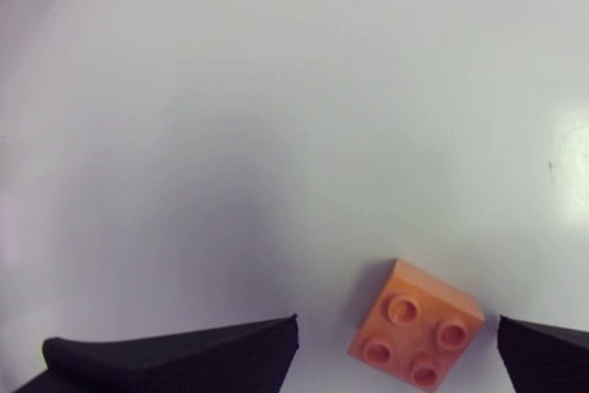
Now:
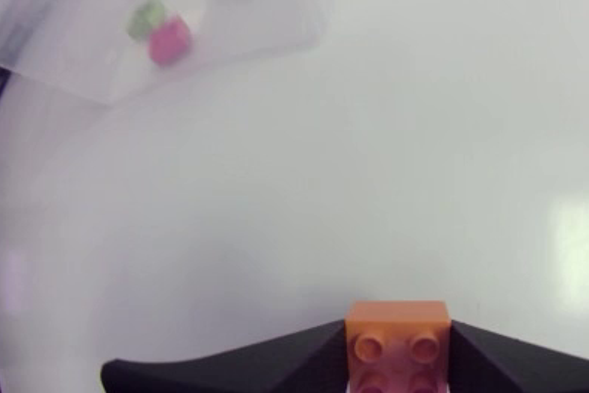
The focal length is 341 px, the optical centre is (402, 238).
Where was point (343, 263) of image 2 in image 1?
[339, 96]
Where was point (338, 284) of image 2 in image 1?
[331, 127]
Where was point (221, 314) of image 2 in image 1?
[165, 195]
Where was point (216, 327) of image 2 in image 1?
[158, 216]
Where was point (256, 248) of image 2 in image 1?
[212, 91]
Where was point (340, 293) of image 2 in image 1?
[334, 141]
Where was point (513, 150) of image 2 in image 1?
out of view
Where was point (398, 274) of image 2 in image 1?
[427, 109]
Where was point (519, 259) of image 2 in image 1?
out of view
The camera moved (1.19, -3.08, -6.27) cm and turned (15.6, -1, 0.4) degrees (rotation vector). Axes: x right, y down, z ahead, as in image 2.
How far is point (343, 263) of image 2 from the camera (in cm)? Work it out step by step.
In image 1: (339, 96)
Lens distortion: too large to triangulate
Estimated depth ~ 17.8 cm
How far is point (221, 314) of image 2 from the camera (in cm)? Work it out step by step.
In image 1: (165, 195)
Lens distortion: too large to triangulate
Estimated depth ~ 17.9 cm
